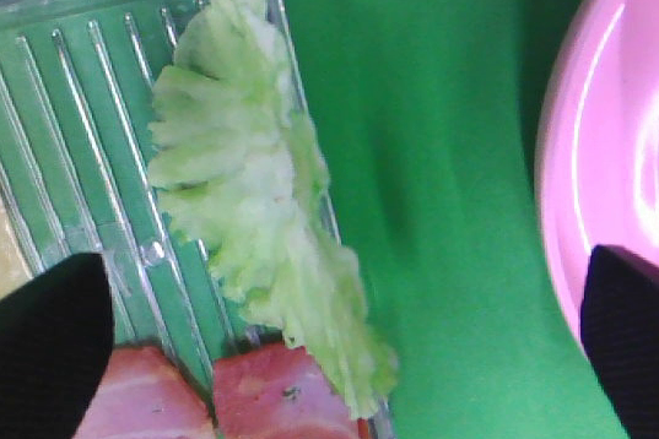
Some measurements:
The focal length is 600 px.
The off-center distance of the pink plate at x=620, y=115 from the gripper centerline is 3.2 inches to the right.
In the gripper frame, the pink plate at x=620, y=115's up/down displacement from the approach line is 0.5 inches up.
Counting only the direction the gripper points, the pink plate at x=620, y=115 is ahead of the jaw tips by 2.7 inches.
